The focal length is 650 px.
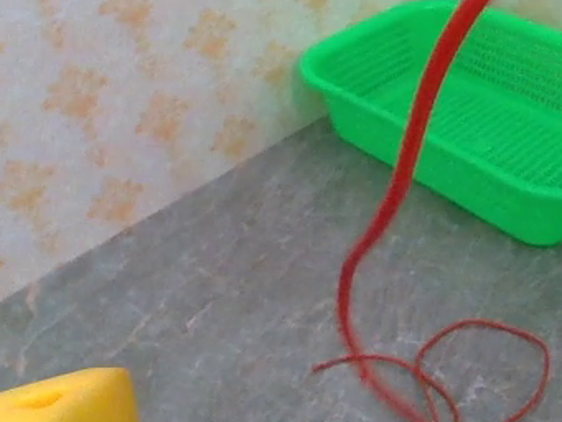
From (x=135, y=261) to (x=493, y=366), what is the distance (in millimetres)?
346

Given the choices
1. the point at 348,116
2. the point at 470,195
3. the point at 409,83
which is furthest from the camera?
the point at 409,83

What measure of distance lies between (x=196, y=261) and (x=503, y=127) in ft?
1.246

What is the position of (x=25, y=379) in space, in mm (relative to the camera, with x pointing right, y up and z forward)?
(-204, -135, 564)

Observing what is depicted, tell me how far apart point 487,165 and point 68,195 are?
385 mm

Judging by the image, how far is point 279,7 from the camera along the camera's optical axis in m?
0.685

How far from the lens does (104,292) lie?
2.054ft

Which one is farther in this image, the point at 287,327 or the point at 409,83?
the point at 409,83

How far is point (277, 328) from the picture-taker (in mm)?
567

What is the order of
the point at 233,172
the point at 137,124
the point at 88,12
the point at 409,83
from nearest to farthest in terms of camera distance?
the point at 88,12 → the point at 137,124 → the point at 233,172 → the point at 409,83

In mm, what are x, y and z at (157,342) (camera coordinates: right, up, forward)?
(-102, -109, 574)

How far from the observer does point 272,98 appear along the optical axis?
739mm

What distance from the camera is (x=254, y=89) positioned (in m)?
0.718

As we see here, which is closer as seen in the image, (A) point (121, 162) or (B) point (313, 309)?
(B) point (313, 309)

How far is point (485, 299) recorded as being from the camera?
558 millimetres

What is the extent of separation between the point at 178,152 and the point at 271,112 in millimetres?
121

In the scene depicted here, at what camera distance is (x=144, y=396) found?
535 mm

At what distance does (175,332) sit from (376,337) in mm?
172

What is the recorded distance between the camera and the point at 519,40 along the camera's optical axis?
732 millimetres

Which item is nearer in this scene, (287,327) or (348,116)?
(287,327)

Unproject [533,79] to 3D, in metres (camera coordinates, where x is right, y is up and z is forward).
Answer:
(0.302, 0.157, 0.739)

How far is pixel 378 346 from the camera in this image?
539 millimetres

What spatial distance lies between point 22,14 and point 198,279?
10.66 inches
